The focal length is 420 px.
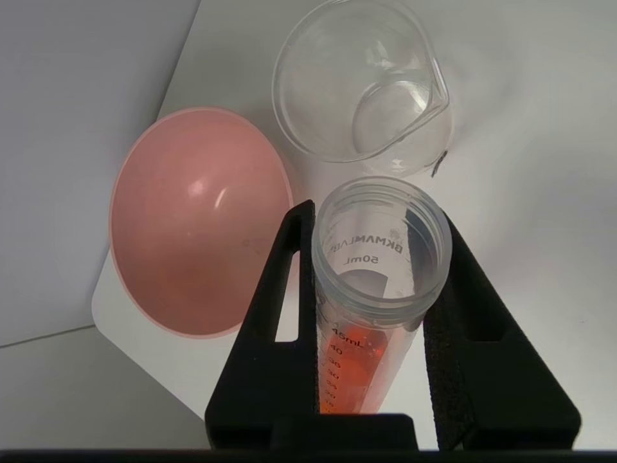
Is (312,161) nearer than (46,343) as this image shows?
Yes

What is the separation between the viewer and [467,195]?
0.894ft

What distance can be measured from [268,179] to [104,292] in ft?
0.726

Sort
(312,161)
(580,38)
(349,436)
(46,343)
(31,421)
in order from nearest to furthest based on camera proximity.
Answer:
(349,436)
(580,38)
(312,161)
(46,343)
(31,421)

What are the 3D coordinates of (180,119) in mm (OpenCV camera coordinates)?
(-85, -74, 279)

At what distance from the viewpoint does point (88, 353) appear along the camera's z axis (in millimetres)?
453

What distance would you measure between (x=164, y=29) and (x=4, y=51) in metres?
0.122

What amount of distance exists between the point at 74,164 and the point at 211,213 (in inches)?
4.56

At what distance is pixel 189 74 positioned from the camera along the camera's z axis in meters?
0.366

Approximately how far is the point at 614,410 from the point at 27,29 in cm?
43.1

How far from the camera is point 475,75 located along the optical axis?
0.881 feet

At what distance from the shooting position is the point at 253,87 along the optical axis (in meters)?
0.340

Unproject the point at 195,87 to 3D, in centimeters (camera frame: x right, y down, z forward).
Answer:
(-9.8, -12.5, 36.3)

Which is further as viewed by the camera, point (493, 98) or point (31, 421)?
point (31, 421)

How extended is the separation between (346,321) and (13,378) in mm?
415

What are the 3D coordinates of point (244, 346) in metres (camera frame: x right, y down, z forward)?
(-0.012, 0.022, 0.079)

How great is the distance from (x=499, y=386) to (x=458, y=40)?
10.47 inches

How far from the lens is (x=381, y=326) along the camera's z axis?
0.308 feet

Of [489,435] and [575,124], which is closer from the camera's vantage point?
[489,435]

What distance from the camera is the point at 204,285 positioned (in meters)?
0.324

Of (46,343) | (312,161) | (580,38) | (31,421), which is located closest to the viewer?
(580,38)

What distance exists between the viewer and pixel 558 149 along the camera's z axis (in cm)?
24.8

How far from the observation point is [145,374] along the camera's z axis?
1.854ft
